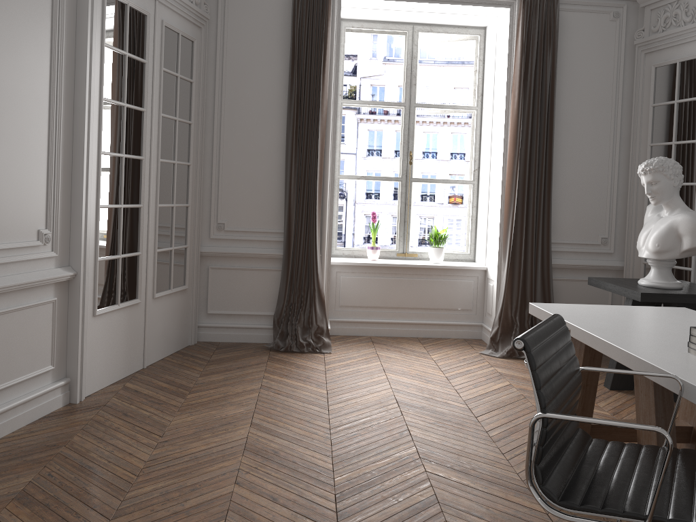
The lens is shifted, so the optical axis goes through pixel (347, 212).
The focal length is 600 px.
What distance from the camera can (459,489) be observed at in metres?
2.71

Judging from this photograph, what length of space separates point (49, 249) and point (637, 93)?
4.74 m

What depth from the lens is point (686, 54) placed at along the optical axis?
4783mm

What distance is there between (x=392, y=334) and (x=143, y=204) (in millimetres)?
2625

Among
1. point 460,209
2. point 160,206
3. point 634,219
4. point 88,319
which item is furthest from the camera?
point 460,209

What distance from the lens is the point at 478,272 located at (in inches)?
223

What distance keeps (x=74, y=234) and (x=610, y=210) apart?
4.37 m

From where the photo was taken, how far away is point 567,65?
209 inches

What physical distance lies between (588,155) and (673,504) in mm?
4216

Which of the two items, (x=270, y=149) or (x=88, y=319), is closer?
(x=88, y=319)

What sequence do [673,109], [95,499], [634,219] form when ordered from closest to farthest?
[95,499] < [673,109] < [634,219]

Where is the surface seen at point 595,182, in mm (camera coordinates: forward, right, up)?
(5361, 2211, 265)

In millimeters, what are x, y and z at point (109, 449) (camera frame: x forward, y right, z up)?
(2968, -1180, -1173)

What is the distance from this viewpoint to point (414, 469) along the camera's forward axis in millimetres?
2890

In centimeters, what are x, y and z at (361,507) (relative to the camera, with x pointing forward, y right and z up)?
(252, 6, -124)

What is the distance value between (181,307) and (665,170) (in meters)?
3.76

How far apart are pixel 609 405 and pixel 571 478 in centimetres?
249

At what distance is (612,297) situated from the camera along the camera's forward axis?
540cm

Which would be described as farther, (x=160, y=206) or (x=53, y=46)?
(x=160, y=206)

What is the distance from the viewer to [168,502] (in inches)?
98.0

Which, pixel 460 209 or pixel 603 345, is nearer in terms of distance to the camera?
pixel 603 345

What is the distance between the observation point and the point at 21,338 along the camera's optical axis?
3196mm

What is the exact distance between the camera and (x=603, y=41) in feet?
17.5
